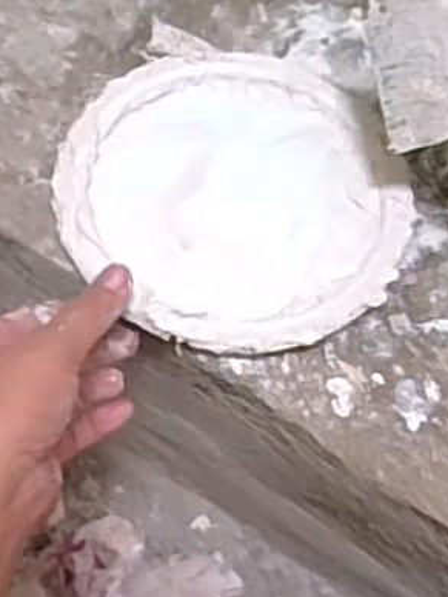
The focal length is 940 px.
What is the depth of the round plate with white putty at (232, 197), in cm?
47.6
